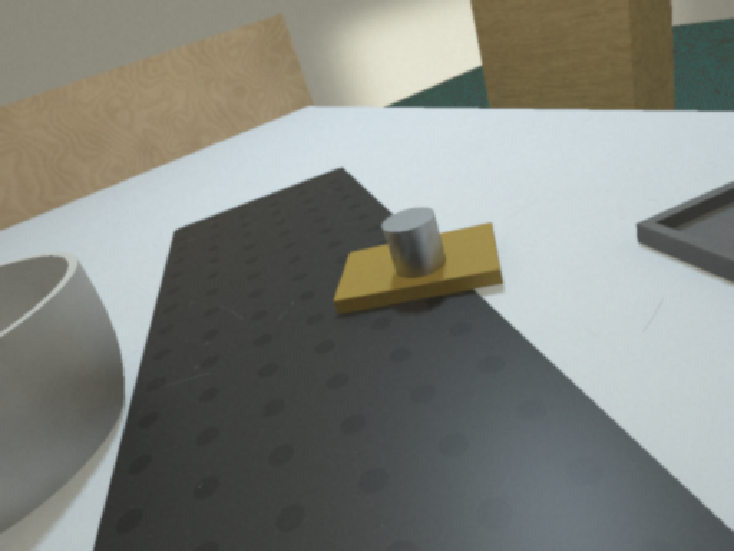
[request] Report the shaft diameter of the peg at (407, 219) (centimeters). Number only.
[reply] 3.1
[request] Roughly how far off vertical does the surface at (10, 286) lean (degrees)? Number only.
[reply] 1
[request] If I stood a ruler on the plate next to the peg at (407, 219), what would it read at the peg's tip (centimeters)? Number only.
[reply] 3.0
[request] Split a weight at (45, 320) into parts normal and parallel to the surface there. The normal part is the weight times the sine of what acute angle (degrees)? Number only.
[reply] 0
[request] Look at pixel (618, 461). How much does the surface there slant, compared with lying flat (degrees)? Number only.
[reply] 0
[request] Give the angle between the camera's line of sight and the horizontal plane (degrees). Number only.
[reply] 27
